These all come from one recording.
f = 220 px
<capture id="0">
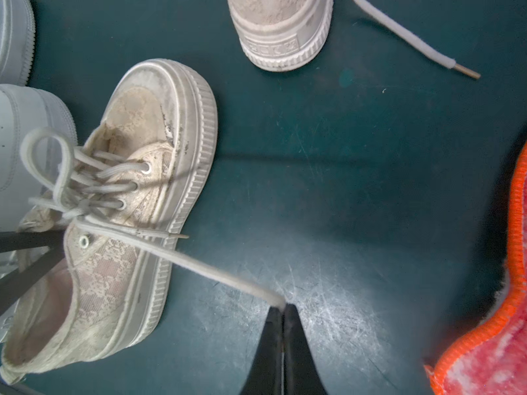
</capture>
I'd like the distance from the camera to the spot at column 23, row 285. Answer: I'd say 6.5 in.
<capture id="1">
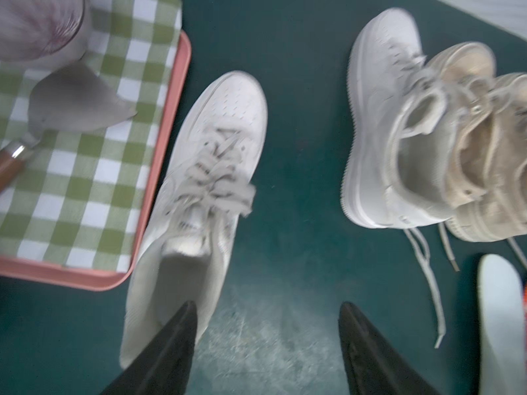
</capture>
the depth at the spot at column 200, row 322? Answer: Around 7.2 in.
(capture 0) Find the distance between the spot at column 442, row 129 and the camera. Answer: It's 6.3 in away.
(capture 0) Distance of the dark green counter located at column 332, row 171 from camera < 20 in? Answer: Yes
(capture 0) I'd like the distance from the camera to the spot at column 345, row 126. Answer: Its depth is about 7.2 in.
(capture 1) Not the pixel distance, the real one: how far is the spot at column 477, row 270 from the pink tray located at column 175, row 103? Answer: Approximately 18.7 in.
